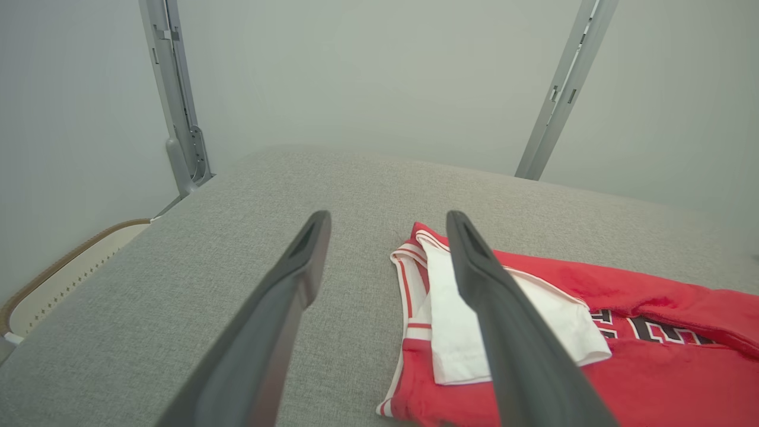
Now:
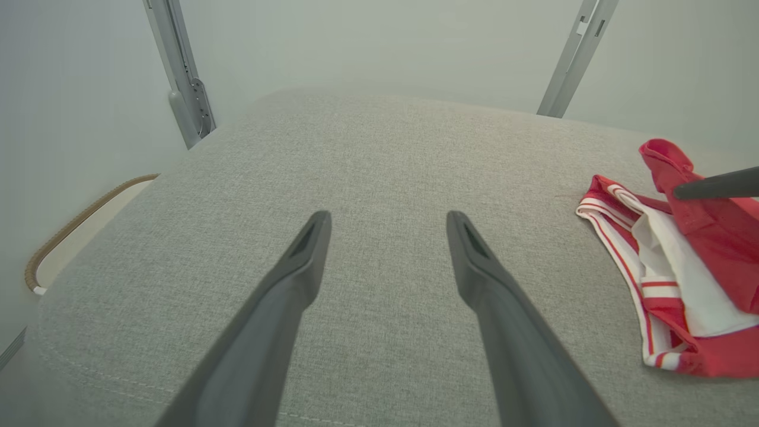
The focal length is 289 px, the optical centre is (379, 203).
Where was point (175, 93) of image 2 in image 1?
[173, 141]
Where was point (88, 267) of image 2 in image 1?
[59, 327]
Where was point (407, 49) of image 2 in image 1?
[395, 109]
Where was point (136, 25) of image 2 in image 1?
[141, 79]
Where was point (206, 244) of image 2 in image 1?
[174, 308]
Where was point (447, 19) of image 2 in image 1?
[431, 85]
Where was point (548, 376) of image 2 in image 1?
on the gripper
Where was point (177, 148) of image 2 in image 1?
[169, 193]
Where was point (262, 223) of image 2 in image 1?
[232, 289]
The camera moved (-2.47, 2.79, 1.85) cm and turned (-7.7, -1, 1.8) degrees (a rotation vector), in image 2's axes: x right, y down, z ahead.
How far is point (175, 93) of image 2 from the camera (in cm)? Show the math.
Same point in image 1: (173, 141)
Lens distortion: small
With the camera's turn undone = (173, 141) rotated by (7.7, 1, -1.8) degrees = (171, 107)
Shift in y = 107 - 93 = 14 px
Pixels from centre = 107 - 203 = -96 px
Depth = (focal length × move down - pixels from centre × move ahead) / shift = (289 × 2.79 - (-96) × 1.85) / 14 = (806.31 - (-177.6)) / 14 = 983.91 / 14 = 70.3 cm
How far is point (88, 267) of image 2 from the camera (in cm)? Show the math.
Same point in image 1: (59, 327)
Lens distortion: too large to triangulate
Estimated depth ≈ 21.2 cm
